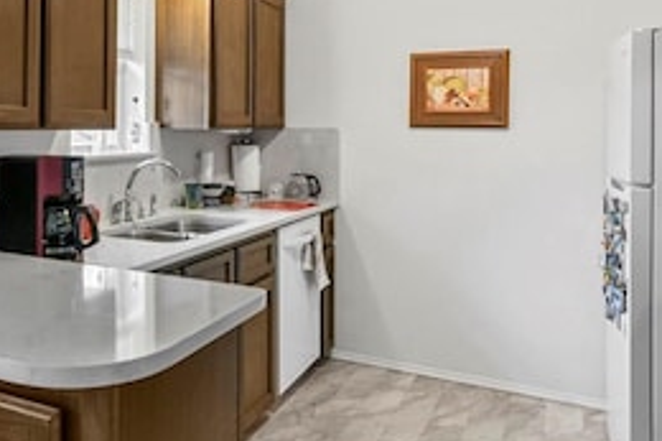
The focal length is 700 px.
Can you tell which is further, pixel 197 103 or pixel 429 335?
pixel 429 335

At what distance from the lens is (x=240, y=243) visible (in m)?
2.93

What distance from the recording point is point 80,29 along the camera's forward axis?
89.1 inches

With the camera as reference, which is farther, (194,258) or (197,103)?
(197,103)

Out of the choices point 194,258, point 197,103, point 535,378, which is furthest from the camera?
point 535,378

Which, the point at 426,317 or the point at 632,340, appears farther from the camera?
the point at 426,317

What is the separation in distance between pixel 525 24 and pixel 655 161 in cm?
128

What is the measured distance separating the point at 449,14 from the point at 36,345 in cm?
330

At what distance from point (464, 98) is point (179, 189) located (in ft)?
5.25

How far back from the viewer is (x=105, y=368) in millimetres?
993

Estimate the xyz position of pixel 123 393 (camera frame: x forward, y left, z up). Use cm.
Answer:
(106, 32, -26)

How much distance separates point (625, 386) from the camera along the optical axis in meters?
2.97

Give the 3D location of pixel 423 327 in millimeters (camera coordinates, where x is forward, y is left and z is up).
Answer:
(4130, -457, -566)

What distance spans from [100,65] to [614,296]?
216 centimetres

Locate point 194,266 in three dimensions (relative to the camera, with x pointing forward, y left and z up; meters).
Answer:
(2.59, 0.52, -0.17)

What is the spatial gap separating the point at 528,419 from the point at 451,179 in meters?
1.21

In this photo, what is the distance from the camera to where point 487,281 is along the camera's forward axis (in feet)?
13.1

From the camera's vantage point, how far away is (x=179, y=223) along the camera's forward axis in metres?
3.36

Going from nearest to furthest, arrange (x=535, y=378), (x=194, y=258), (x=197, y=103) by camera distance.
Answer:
(x=194, y=258) → (x=197, y=103) → (x=535, y=378)

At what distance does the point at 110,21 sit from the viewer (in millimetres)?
2428

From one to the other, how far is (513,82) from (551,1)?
438 mm

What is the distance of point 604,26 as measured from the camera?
145 inches

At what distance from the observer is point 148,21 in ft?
10.9
